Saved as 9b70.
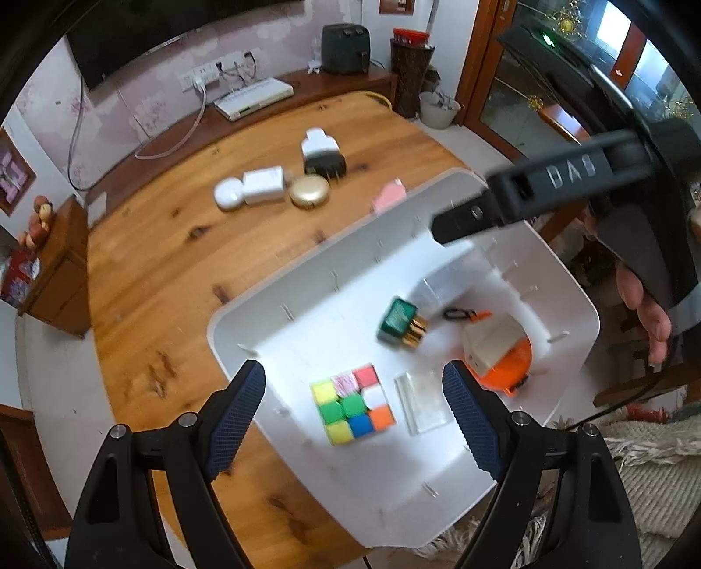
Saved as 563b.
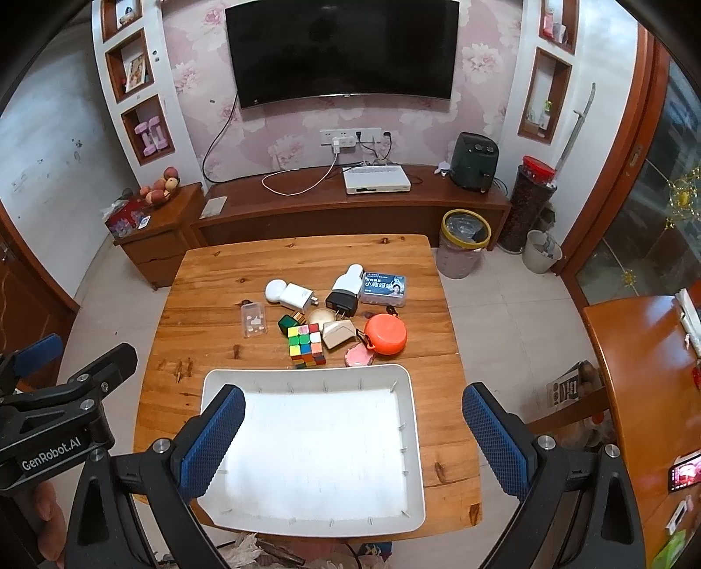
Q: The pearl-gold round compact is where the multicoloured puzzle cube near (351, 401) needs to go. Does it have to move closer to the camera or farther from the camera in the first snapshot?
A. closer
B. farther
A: B
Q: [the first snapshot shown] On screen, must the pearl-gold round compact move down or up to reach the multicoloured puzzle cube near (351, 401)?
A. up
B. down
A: B
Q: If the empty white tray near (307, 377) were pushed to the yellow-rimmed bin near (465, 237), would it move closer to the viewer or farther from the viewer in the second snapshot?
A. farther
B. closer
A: A
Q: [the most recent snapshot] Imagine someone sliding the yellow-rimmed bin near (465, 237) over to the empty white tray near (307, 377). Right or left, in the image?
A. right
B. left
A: B
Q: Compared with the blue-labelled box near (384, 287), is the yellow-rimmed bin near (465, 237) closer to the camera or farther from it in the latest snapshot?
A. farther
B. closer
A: A
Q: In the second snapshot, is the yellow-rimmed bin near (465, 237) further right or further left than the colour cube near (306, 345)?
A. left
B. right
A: B
